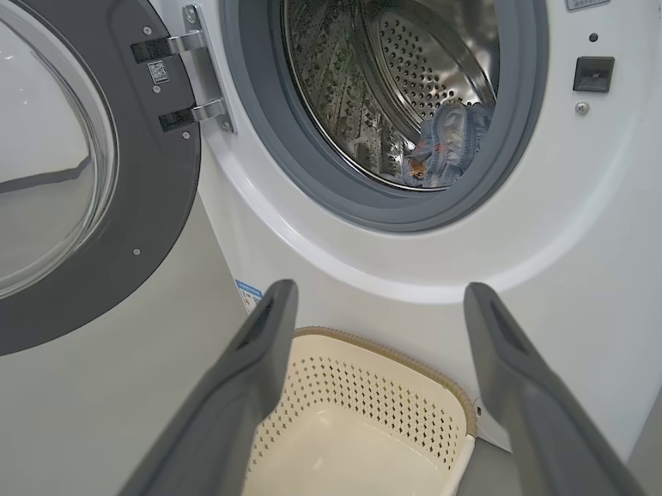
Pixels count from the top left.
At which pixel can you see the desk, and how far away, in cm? I don't see a desk.
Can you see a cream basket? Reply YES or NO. YES
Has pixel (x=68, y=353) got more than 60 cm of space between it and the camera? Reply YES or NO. YES
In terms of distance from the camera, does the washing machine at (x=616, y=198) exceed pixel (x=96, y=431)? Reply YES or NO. NO
